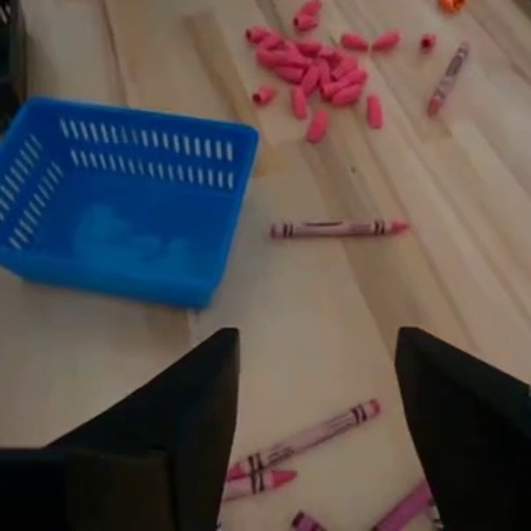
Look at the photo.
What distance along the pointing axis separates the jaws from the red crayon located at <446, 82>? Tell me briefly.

Roughly 32.9 centimeters.

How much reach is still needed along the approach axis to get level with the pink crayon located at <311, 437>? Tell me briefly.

Roughly 11.8 centimeters ahead of the tips.

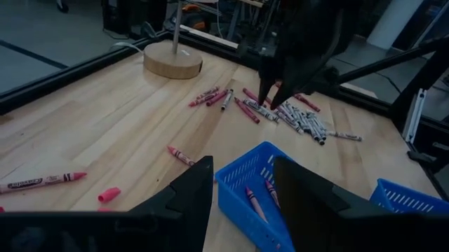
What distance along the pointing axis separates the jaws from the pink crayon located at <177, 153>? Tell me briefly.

Roughly 21.1 centimeters.

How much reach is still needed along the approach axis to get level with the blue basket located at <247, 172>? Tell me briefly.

Roughly 18.3 centimeters ahead of the tips.

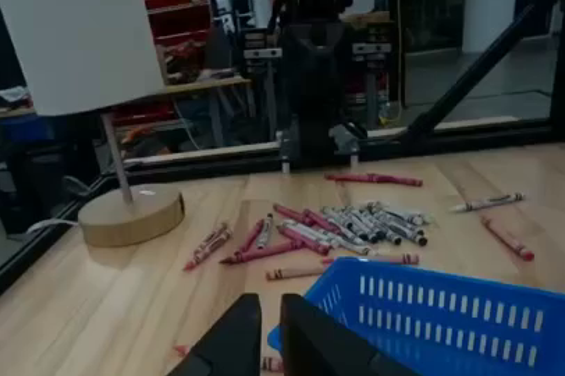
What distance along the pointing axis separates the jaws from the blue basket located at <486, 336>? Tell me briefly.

Roughly 16.2 centimeters.

